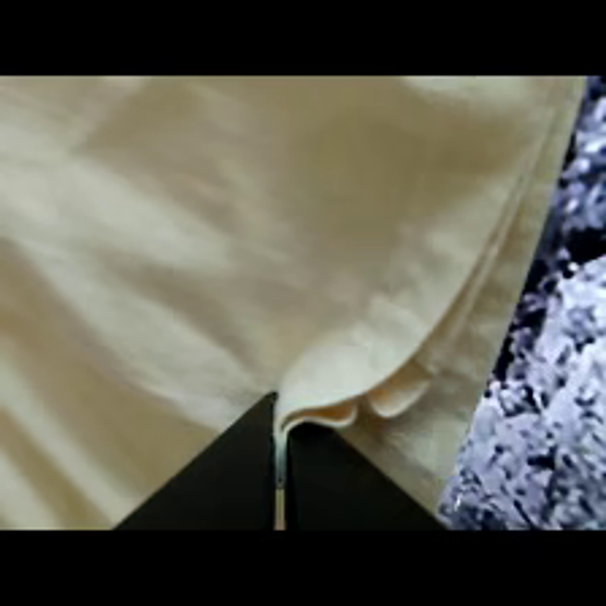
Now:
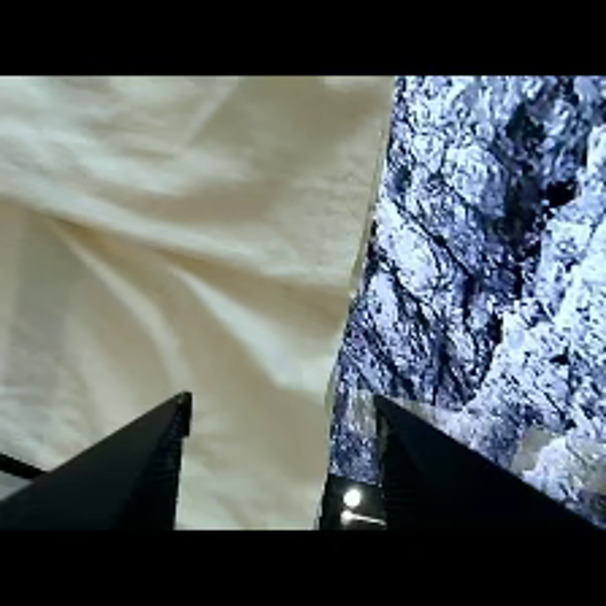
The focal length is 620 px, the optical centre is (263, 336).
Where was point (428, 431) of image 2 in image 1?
on the gripper
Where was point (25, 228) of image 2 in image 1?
out of view
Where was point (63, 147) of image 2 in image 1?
out of view
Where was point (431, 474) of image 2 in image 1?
on the gripper
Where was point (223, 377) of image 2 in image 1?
out of view
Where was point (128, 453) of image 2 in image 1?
on the gripper
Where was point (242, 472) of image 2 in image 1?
out of view
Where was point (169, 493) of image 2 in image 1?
on the gripper
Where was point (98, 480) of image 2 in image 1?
on the gripper
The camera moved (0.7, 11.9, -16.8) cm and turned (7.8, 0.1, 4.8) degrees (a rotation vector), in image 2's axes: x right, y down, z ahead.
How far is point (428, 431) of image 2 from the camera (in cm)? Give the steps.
Same point in image 1: it moves with the camera, so can't triangulate
Estimated depth ≈ 13.8 cm
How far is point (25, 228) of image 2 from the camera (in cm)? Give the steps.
Same point in image 1: out of view, so can't triangulate
Estimated depth ≈ 42.3 cm
